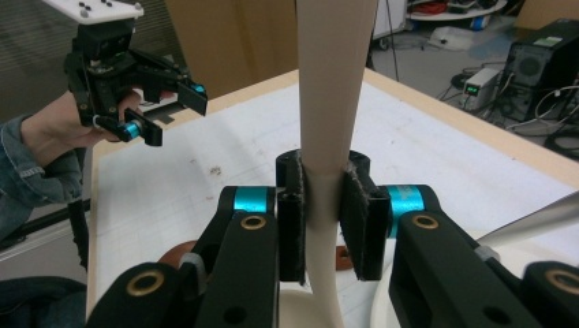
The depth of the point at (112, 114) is 277 mm.
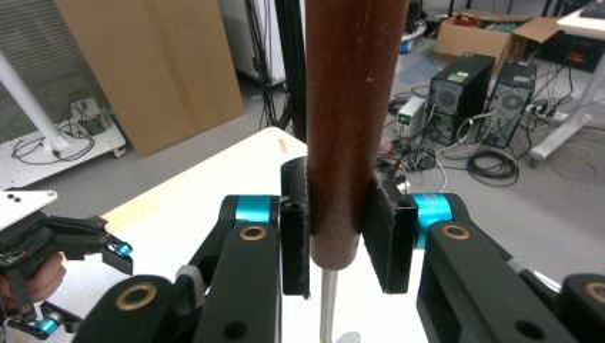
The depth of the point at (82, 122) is 1944 mm.
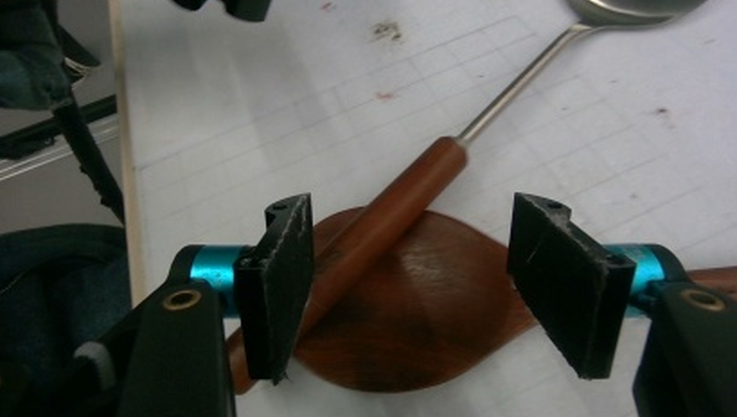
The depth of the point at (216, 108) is 236 mm.
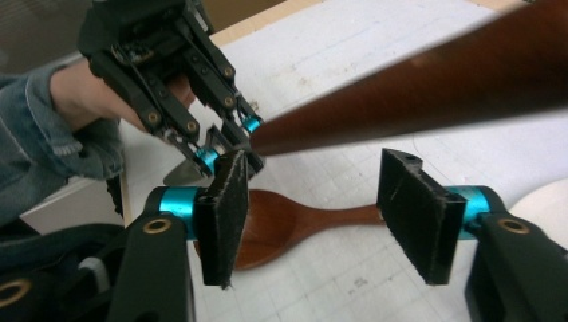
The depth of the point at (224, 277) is 76 mm.
